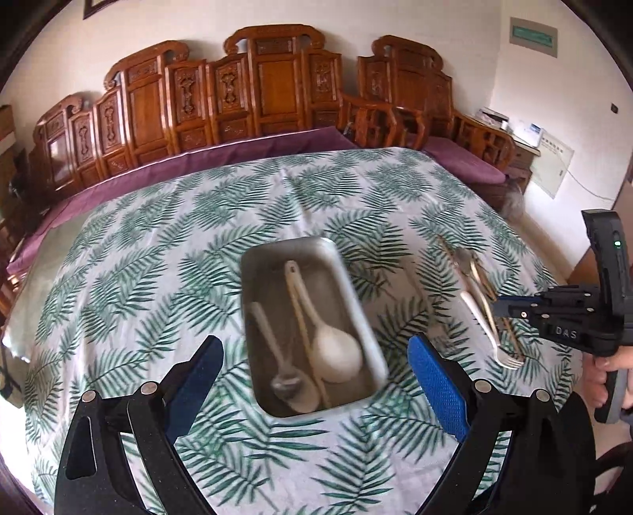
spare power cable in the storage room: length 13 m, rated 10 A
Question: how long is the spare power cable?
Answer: 13 m

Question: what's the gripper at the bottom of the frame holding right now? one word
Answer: Nothing

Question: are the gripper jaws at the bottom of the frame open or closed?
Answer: The jaws are open, with a wide gap between them.

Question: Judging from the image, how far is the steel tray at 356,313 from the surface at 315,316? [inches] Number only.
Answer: 2.1

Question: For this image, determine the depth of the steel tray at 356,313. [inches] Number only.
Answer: 10.3

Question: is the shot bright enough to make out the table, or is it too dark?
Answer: bright enough

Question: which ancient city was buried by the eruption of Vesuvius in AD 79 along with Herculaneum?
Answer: Pompeii

